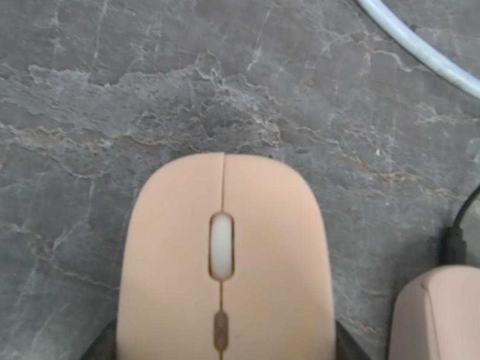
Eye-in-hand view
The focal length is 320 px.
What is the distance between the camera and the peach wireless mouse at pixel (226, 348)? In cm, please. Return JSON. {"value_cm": 7.4}
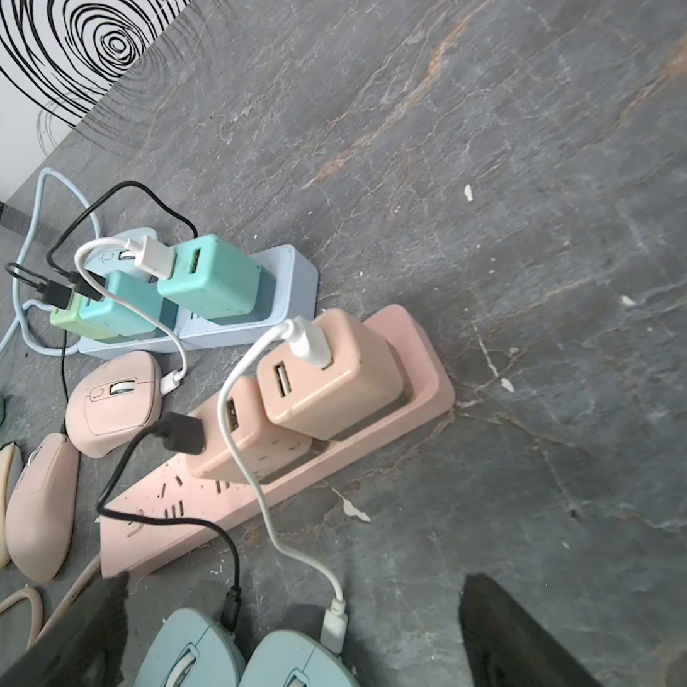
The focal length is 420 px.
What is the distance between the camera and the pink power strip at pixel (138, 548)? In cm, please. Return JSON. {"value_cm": 24.1}
